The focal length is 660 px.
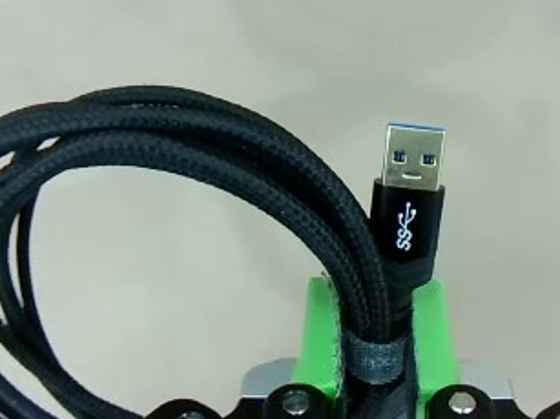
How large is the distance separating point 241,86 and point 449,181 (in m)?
0.097

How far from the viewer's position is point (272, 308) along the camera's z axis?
0.317 m

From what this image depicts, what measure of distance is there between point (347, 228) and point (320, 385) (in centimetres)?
3.3

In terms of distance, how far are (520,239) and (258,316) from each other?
12.9cm

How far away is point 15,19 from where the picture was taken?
266mm

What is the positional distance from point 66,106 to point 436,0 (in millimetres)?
167

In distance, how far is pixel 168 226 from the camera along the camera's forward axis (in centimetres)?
30.2

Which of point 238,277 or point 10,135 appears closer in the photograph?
point 10,135

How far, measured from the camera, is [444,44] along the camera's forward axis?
25.2cm

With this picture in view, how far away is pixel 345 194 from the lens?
0.129 m

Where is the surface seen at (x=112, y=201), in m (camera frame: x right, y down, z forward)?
(-0.077, -0.003, 0.300)

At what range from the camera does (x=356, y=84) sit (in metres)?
0.264

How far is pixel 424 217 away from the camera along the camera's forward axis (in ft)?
0.427

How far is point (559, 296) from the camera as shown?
29.8 cm

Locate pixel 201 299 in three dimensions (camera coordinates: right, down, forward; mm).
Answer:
(-38, 44, 319)

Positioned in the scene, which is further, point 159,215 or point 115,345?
point 115,345

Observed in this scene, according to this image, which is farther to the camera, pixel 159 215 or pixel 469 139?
pixel 159 215

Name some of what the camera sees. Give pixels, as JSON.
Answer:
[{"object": "coiled cable", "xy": [132, 124]}]
